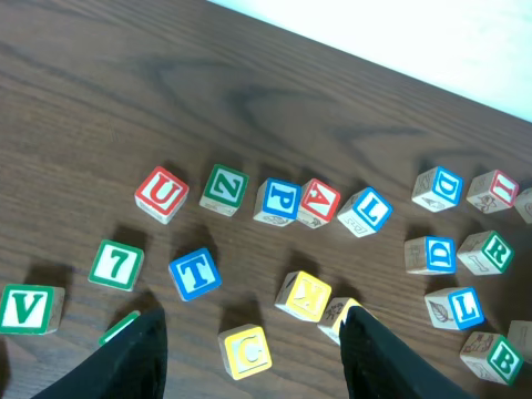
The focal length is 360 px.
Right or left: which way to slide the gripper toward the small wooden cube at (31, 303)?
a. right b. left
b.
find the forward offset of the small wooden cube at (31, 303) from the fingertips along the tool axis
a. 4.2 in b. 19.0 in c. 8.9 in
a.
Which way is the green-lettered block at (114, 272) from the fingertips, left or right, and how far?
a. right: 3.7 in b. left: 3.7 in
b.
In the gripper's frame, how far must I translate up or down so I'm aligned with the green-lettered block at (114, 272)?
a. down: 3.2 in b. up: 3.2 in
a.
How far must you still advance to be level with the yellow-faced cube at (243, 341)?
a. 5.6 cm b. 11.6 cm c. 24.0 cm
b.
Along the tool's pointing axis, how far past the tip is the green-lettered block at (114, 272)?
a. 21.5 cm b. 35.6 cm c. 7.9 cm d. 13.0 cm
d.
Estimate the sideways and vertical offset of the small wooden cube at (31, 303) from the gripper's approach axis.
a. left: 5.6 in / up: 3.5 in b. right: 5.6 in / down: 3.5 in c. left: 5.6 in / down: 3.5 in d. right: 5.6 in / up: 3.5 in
c.
